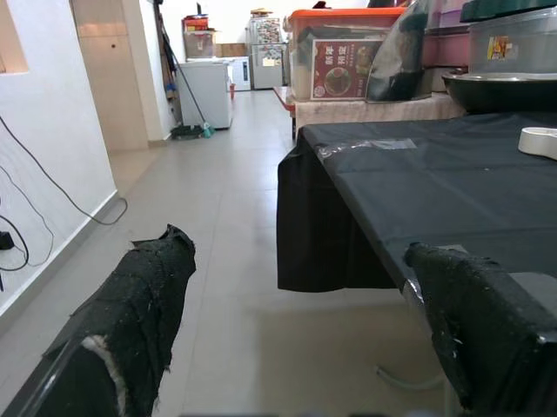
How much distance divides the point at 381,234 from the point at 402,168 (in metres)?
0.192

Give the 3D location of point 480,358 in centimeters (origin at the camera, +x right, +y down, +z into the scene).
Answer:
(3.9, 3.0, 7.0)

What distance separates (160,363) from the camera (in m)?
0.077

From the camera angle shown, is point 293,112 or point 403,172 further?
point 293,112

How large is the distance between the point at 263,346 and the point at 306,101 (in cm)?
73.6

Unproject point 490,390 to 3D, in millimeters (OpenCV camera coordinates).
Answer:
(39, 35, 67)

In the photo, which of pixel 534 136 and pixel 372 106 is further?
pixel 372 106

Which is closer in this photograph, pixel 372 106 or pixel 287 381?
pixel 287 381

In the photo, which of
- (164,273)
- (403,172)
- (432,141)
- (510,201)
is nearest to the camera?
(164,273)

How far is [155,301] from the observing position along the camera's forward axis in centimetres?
7.6

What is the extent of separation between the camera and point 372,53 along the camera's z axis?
3.378ft

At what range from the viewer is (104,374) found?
0.060 m

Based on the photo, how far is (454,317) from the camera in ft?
0.261

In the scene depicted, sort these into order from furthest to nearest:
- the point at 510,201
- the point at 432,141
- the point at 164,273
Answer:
the point at 432,141 > the point at 510,201 > the point at 164,273

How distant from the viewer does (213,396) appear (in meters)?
0.875

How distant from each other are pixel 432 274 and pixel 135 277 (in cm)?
7.1

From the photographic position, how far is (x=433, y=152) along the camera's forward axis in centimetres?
54.9

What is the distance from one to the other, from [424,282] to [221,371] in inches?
37.68

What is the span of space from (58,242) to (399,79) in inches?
53.25

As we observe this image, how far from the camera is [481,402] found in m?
0.070

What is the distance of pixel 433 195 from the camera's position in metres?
0.403

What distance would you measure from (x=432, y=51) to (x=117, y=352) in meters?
1.247

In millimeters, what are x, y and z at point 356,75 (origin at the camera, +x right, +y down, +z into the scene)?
(215, -391, 1053)
